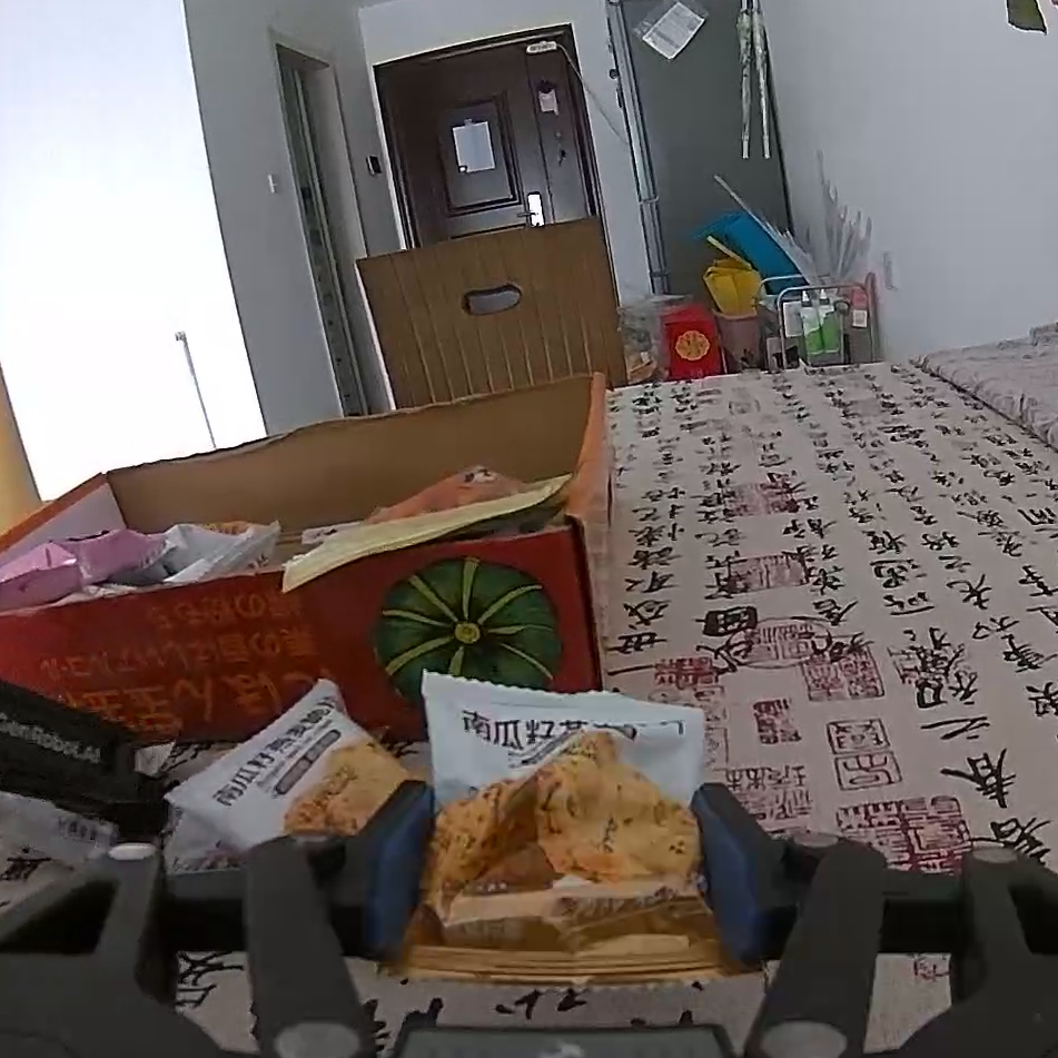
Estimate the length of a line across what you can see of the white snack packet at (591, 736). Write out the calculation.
Real size ≈ 4.7 cm
Edges: (429, 739), (704, 734)
Size in pixels = √((704 - 429)² + (739 - 734)²) = 275 px
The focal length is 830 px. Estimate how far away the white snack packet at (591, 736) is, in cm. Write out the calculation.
Distance = focal length · real size / size in pixels = 830 · 4.7 / 275 = 14.2 cm
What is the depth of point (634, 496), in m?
0.460
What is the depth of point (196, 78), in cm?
226.7
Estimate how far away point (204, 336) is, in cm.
266.8
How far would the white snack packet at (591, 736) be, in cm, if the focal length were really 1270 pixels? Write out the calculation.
Distance = focal length · real size / size in pixels = 1270 · 4.7 / 275 = 21.7 cm
